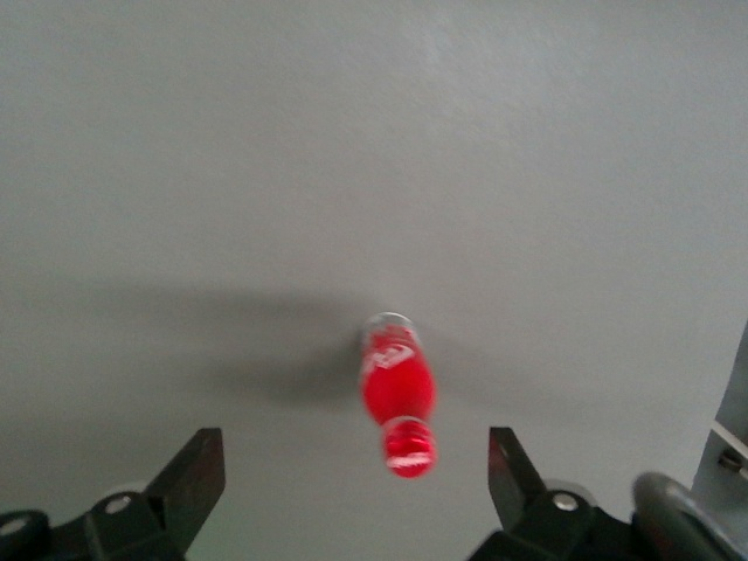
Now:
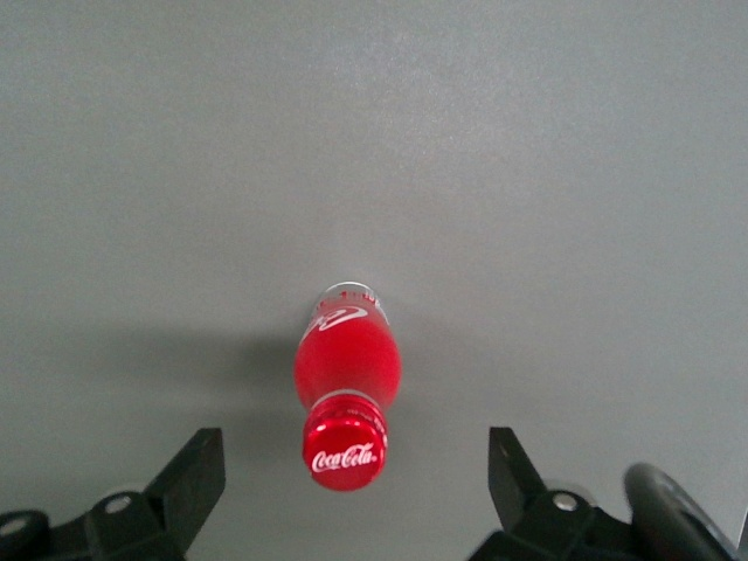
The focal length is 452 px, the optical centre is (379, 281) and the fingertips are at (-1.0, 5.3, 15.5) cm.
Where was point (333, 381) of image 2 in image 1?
[397, 409]
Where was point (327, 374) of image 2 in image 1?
[392, 404]
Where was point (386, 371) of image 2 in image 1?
[429, 398]
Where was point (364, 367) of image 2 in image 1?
[416, 398]
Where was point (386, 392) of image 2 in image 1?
[428, 413]
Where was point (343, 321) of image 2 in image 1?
[399, 363]
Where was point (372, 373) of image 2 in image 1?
[421, 402]
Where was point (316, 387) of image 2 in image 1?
[384, 411]
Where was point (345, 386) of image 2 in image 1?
[405, 413]
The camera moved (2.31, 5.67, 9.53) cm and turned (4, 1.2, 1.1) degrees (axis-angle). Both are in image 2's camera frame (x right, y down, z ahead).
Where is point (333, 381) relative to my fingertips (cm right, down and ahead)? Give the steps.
Match in image 1: (397, 409)
Lens distortion: small
Corrected for the turn = (397, 409) rotated by (-4, -1.2, -1.1) degrees = (391, 443)
Shift in y = 443 − 381 = 62 px
Pixels from centre = 443 − 281 = 162 px
Depth = (focal length × move down − pixels from centre × move ahead) ÷ shift = (452 × 5.67 − 162 × 9.53) ÷ 62 = (2562.84 − 1543.86) ÷ 62 = 1018.98 ÷ 62 = 16.4 cm
Right of the camera = (x − centre x) × depth ÷ focal length = (333 − 379) × 16.4 ÷ 452 = -1.7 cm
Down from the camera = (y − centre y) × depth ÷ focal length = (381 − 281) × 16.4 ÷ 452 = 3.6 cm
From the fingertips = (right, down, depth) − fingertips = (-1.7, 3.6, 16.4) − (-1.0, 5.3, 15.5) = (-0.7, -1.7, 0.9) cm
Is that point where the fingertips would close? maybe
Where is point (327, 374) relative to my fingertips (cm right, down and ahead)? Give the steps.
Match in image 1: (392, 404)
Lens distortion: small
Corrected for the turn = (392, 404) rotated by (-4, -1.2, -1.1) degrees = (385, 438)
Shift in y = 438 − 374 = 64 px
Pixels from centre = 438 − 281 = 157 px
Depth = (focal length × move down − pixels from centre × move ahead) ÷ shift = (452 × 5.67 − 157 × 9.53) ÷ 64 = (2562.84 − 1496.21) ÷ 64 = 1066.63 ÷ 64 = 16.7 cm
Right of the camera = (x − centre x) × depth ÷ focal length = (327 − 379) × 16.7 ÷ 452 = -1.9 cm
Down from the camera = (y − centre y) × depth ÷ focal length = (374 − 281) × 16.7 ÷ 452 = 3.4 cm
From the fingertips = (right, down, depth) − fingertips = (-1.9, 3.4, 16.7) − (-1.0, 5.3, 15.5) = (-0.9, -1.9, 1.2) cm
Is that point where the fingertips would close? maybe
